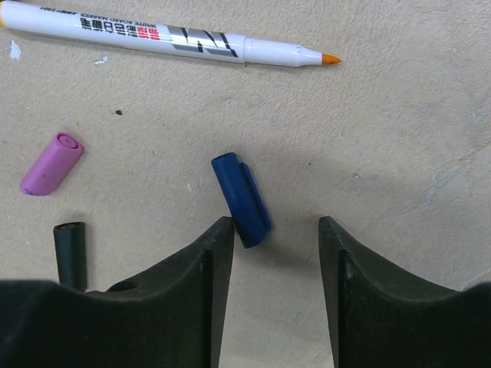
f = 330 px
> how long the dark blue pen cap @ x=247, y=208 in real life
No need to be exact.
0.04 m
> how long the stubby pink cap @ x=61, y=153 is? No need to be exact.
0.03 m
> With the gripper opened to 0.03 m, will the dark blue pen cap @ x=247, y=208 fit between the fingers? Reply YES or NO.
YES
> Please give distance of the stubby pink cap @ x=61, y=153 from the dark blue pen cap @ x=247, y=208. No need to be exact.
0.08 m
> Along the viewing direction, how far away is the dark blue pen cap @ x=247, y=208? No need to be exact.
0.14 m
